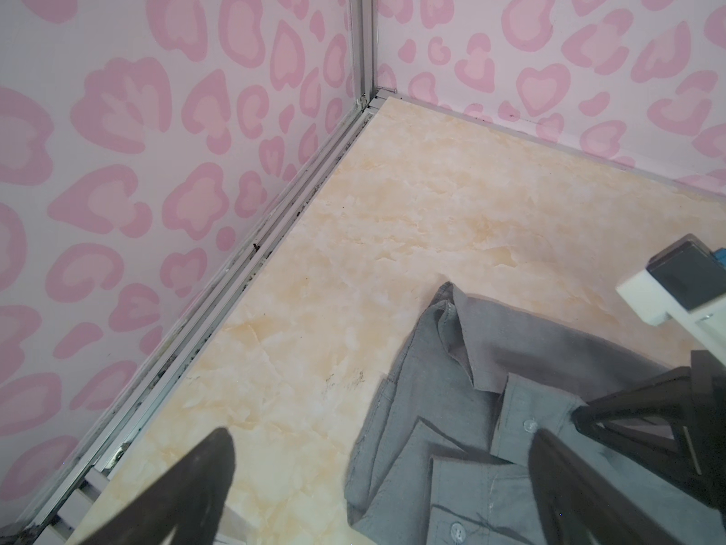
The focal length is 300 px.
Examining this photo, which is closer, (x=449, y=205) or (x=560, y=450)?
(x=560, y=450)

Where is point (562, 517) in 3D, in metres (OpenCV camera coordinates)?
(0.051, 0.059, 0.075)

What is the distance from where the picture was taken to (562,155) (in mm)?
457

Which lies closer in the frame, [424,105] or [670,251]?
[670,251]

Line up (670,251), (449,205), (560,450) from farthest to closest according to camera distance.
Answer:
1. (449,205)
2. (670,251)
3. (560,450)

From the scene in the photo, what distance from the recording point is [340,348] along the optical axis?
33.8 centimetres

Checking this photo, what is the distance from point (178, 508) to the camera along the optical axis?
72mm

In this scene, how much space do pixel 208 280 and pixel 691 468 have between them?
49.8 centimetres

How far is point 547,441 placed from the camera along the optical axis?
0.082 meters

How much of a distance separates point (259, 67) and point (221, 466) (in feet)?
1.355

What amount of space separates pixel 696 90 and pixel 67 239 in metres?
0.707

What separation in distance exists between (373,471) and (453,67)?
546mm

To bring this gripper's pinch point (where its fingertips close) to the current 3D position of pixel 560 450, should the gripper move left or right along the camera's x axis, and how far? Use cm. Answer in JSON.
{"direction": "right", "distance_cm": 4.7}

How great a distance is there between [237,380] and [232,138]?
266 millimetres

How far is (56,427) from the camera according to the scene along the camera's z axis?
32.3cm

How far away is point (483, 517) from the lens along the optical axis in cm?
24.8

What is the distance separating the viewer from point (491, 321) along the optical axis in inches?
13.02

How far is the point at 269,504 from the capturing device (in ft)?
0.908

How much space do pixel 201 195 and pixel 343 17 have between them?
13.42 inches

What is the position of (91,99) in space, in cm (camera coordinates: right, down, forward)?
(-21.3, -12.8, 25.2)

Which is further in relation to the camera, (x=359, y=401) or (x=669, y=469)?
(x=359, y=401)

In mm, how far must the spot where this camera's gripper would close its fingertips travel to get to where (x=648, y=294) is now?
186

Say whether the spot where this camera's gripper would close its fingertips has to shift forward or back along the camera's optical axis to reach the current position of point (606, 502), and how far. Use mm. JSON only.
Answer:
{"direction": "back", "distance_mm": 33}

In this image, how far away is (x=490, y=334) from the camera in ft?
1.061

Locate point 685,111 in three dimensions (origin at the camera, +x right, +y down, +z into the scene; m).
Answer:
(0.431, -0.201, 0.384)

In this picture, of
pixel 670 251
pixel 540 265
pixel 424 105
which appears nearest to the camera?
pixel 670 251

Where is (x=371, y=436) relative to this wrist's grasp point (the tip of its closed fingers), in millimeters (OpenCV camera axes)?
(5, 98, 203)
